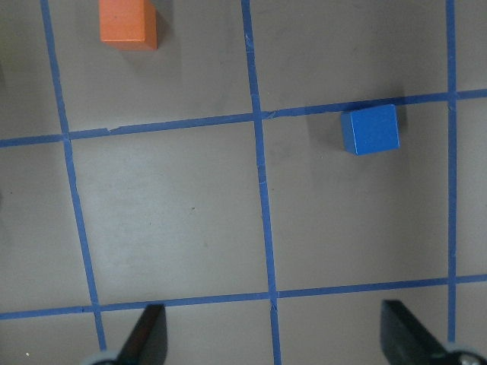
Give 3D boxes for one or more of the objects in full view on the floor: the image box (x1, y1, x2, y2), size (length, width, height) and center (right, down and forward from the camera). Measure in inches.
blue cube: [341, 104, 399, 155], [2.1, 2.0, 2.0], [5.6, -2.4, 16.1] in

